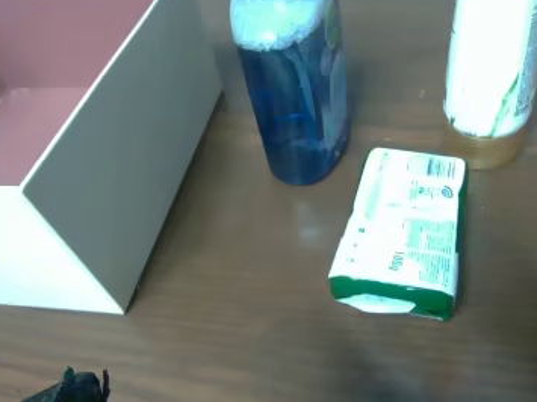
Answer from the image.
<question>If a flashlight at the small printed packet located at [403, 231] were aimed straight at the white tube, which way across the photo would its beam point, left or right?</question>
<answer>Right.</answer>
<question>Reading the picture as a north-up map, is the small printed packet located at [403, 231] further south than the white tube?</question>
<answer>Yes.</answer>
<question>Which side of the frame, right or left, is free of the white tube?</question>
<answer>Left.</answer>
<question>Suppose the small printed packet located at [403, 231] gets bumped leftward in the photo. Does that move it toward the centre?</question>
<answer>Yes.</answer>
